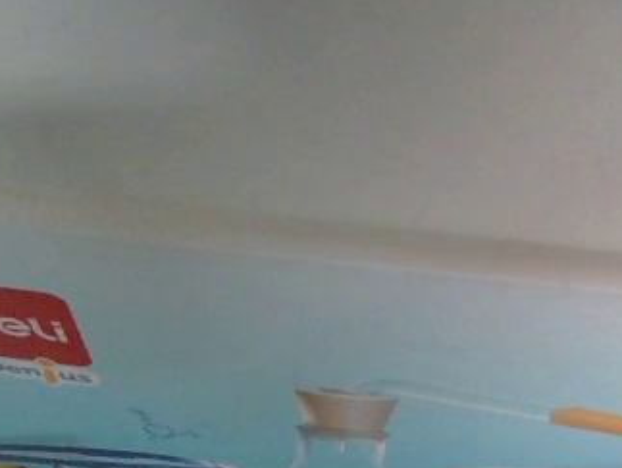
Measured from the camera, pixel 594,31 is 2 inches away.
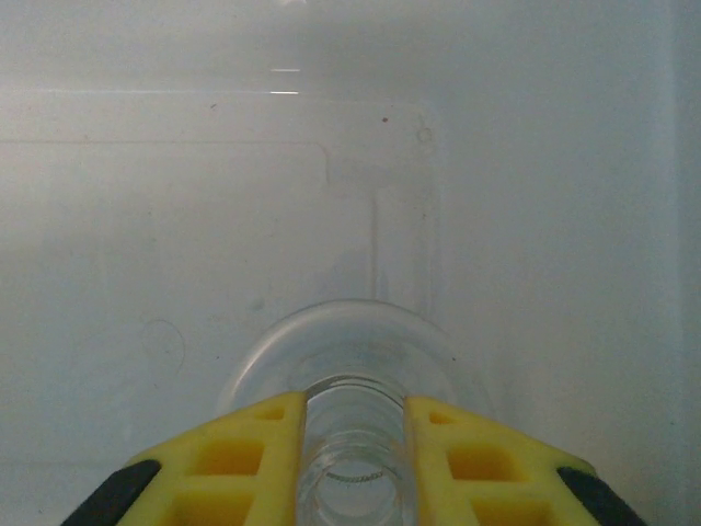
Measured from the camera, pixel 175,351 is 7 inches away.
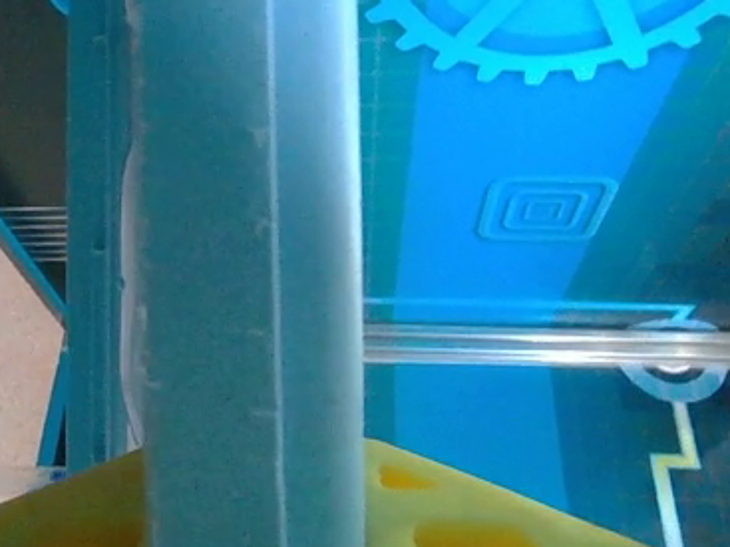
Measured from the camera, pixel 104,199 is 5 inches away.
